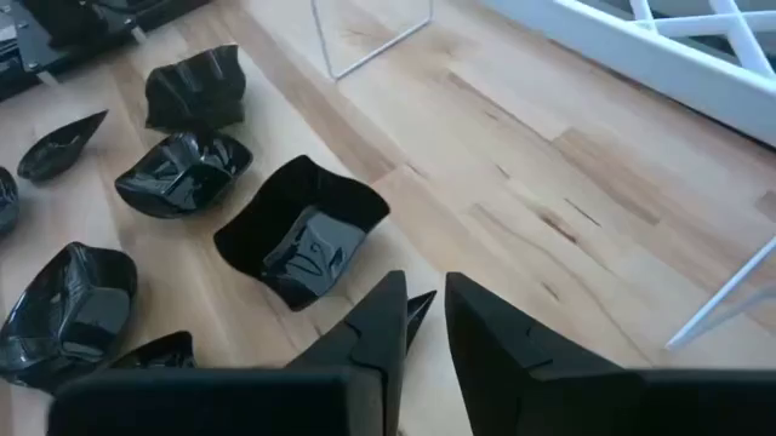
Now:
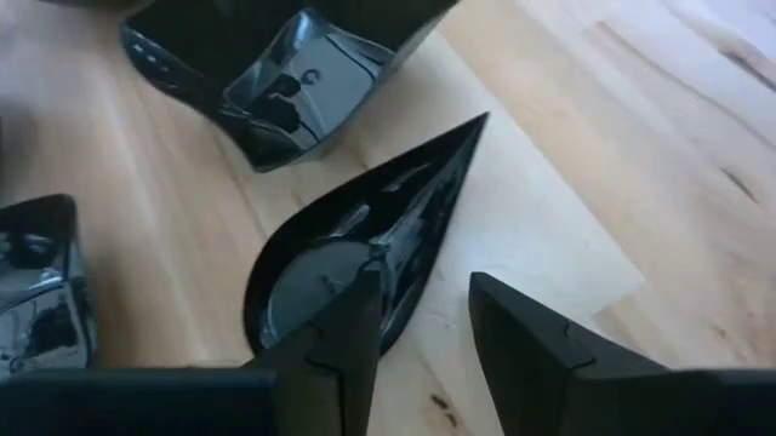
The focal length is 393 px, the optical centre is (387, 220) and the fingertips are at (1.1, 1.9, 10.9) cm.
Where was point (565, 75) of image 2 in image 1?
[458, 236]
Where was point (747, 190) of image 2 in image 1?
[554, 294]
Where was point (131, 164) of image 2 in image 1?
[211, 307]
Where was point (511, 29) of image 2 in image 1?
[426, 210]
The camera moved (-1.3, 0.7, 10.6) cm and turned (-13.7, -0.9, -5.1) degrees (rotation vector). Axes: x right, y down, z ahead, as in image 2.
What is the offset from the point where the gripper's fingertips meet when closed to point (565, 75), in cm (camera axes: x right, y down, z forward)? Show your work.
Match in image 1: (458, 236)
Lens distortion: small
Without the rotation = (458, 236) rotated by (13.7, 0.9, 5.1) degrees = (468, 148)
Shift in x = 468 - 565 = -97 px
Pixels from centre = 468 - 387 = 81 px
Depth = (focal length · move right - pixels from centre · move ahead) / shift = (393 · (-1.3) - 81 · 10.6) / (-97) = (-510.9 - 858.6) / (-97) = -1369.5 / (-97) = 14.1 cm
Right of the camera = (x - centre x) · depth / focal length = (565 - 387) · 14.1 / 393 = 6.4 cm
Down from the camera = (y - centre y) · depth / focal length = (75 - 220) · 14.1 / 393 = -5.2 cm
Offset = (right, down, depth) - fingertips = (6.4, -5.2, 14.1) - (1.1, 1.9, 10.9) = (5.3, -7.1, 3.2) cm
Is that point where the fingertips would close? no
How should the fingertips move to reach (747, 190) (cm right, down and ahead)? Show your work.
Match in image 1: (554, 294)
Lens distortion: small
Without the rotation = (554, 294) rotated by (13.7, 0.9, 5.1) degrees = (555, 214)
Shift in x = 555 - 747 = -192 px
Pixels from centre = 555 - 387 = 168 px
Depth = (focal length · move right - pixels from centre · move ahead) / shift = (393 · (-1.3) - 168 · 10.6) / (-192) = (-510.9 - 1780.8) / (-192) = -2291.7 / (-192) = 11.9 cm
Right of the camera = (x - centre x) · depth / focal length = (747 - 387) · 11.9 / 393 = 10.9 cm
Down from the camera = (y - centre y) · depth / focal length = (190 - 220) · 11.9 / 393 = -0.9 cm
Offset = (right, down, depth) - fingertips = (10.9, -0.9, 11.9) - (1.1, 1.9, 10.9) = (9.8, -2.8, 1.0) cm
Is that point where the fingertips would close? no
